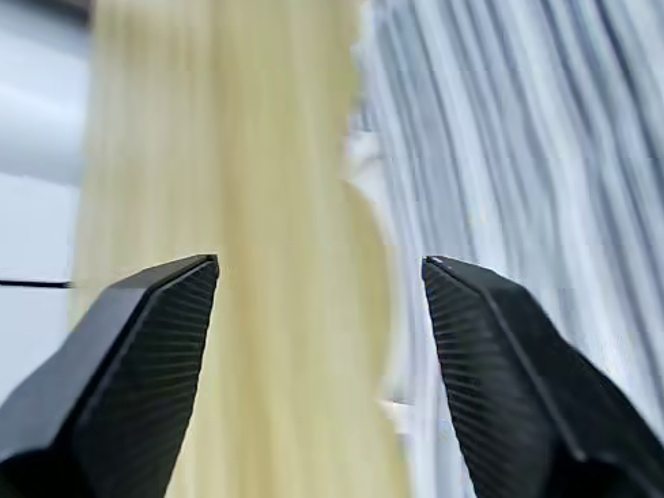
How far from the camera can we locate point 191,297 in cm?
8.6

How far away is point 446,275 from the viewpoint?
8.7 centimetres

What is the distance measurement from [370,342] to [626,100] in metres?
0.169

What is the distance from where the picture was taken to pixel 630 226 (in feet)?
0.502

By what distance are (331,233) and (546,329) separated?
0.222 m

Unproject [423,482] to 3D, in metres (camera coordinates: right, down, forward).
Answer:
(0.046, 0.117, 0.208)

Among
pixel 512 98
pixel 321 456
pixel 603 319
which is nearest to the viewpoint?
pixel 603 319

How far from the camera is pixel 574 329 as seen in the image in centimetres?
16.1

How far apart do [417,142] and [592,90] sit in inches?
3.38

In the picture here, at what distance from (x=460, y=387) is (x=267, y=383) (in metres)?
0.264

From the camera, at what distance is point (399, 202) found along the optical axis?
23.6 centimetres

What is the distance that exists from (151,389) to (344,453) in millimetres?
213

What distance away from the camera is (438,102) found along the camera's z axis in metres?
0.223

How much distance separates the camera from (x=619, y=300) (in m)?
0.152

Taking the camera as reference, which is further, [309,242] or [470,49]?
[309,242]

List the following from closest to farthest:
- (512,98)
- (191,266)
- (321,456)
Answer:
(191,266), (512,98), (321,456)

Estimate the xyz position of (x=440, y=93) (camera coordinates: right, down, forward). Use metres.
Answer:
(0.059, -0.085, 0.223)

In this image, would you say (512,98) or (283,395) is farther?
(283,395)

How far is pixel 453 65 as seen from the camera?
0.219 meters

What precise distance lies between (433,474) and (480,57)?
0.209 m

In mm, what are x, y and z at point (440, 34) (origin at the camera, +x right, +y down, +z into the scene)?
(60, -119, 228)

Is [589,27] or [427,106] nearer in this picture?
[589,27]

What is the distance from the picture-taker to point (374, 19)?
26.5cm
